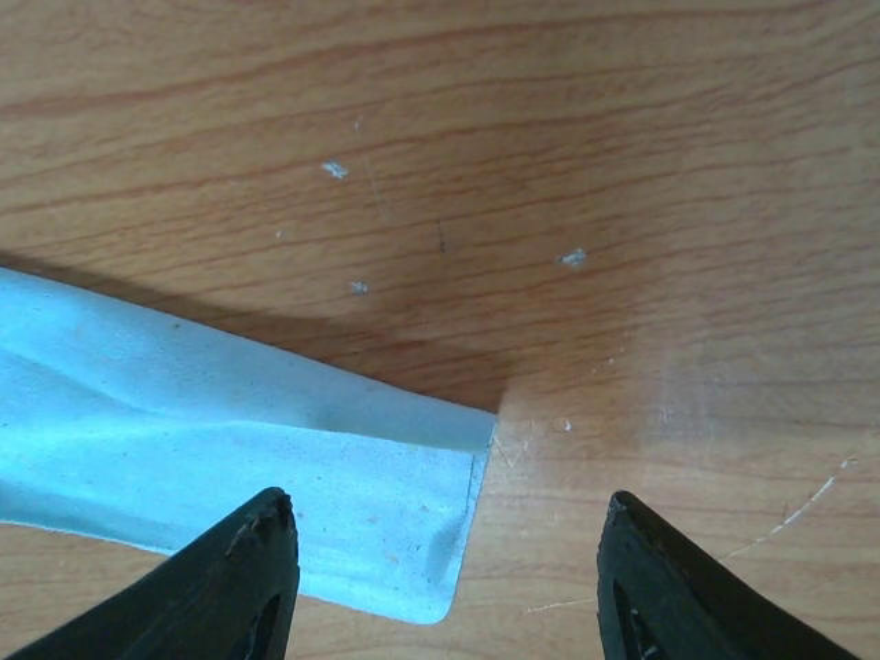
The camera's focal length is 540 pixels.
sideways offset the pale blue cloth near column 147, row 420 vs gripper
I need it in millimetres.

67 left

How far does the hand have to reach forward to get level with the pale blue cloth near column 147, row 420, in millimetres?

25

